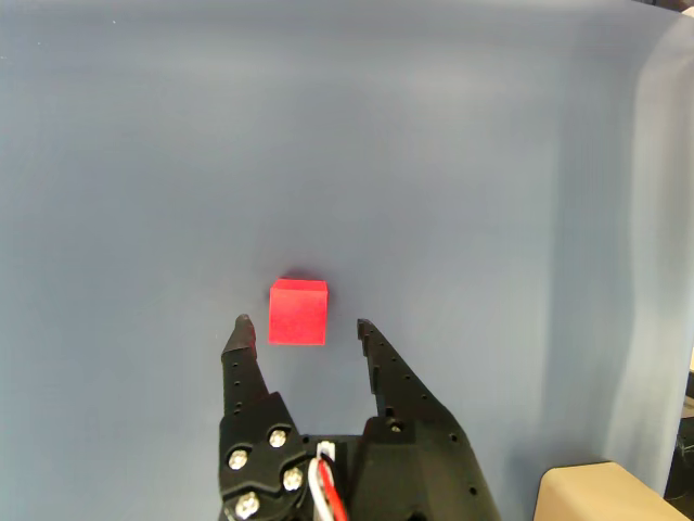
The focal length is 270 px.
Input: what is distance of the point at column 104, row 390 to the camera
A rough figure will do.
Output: around 7 inches
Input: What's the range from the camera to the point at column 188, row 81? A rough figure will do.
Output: around 6 inches
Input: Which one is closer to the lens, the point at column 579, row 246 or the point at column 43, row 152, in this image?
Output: the point at column 43, row 152
